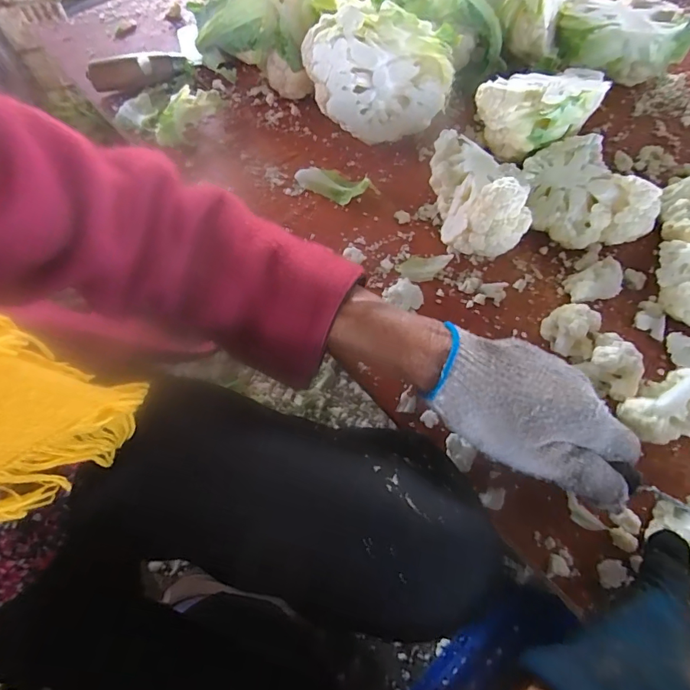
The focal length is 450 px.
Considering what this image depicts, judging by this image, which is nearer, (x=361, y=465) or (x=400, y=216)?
(x=361, y=465)

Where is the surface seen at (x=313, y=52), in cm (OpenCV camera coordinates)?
(-2.7, -25.0, 38.8)

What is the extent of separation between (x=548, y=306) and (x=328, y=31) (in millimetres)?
293

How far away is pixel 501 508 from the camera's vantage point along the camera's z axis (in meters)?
0.310

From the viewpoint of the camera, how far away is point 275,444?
259 millimetres

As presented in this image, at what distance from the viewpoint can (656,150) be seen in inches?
17.10

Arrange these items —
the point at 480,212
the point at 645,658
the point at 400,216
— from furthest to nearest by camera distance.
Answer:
the point at 400,216 → the point at 480,212 → the point at 645,658

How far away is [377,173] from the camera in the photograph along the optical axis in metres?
0.435

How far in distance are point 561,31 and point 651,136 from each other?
0.455 ft

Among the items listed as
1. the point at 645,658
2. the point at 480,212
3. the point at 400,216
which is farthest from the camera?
the point at 400,216

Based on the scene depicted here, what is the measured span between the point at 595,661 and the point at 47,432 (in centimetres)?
26.2

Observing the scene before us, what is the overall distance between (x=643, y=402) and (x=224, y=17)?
46.8 centimetres

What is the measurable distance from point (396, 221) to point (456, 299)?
0.305 feet

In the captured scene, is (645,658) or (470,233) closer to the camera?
(645,658)

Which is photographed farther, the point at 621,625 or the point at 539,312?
the point at 539,312

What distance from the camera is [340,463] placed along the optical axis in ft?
0.827

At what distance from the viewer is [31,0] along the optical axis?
73.1cm

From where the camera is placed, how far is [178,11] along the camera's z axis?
546 mm

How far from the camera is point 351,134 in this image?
449 mm

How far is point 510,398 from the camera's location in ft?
0.832

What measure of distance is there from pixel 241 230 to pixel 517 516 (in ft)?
0.869

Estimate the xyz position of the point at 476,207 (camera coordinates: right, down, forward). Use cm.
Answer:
(10.3, -10.8, 35.5)

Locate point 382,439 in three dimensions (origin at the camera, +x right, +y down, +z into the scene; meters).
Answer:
(0.024, 0.062, 0.295)
